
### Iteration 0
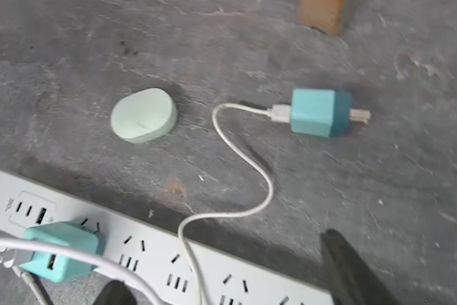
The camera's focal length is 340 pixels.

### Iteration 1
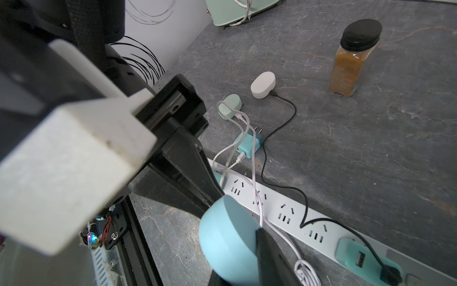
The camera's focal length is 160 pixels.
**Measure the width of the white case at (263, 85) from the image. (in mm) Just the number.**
49

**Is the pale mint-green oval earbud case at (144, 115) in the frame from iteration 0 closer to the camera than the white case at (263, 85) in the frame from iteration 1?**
yes

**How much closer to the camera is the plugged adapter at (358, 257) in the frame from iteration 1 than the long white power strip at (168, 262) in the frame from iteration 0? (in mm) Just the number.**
67

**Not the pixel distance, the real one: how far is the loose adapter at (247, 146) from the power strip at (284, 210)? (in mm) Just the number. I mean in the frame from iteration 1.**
125

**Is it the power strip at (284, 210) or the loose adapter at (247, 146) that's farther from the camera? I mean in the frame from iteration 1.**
loose adapter

